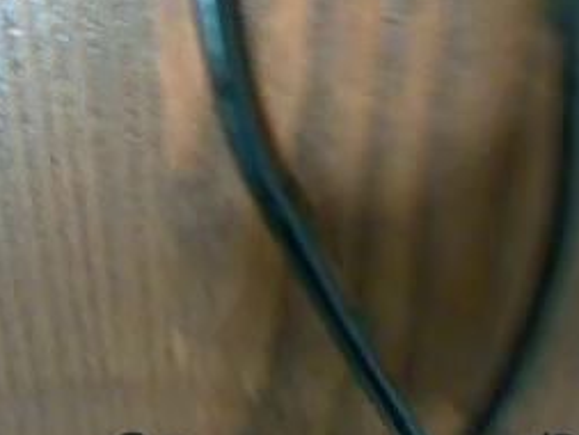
In this image, the depth of the point at 463,241 is roughly 12 cm.
As for the point at 408,346 and the point at 358,56, the farther away is the point at 408,346.
The camera sees the point at 358,220 at a depth of 11 cm.
distance from the point at 397,108 to the point at 408,346 is roughly 4 cm
The direct distance between the point at 358,220 and the point at 184,415 works out to 4 cm.
The point at 463,241 and the point at 241,159 sit about 4 cm from each other.
From where the picture was taken, the point at 241,159 is about 11 cm away.
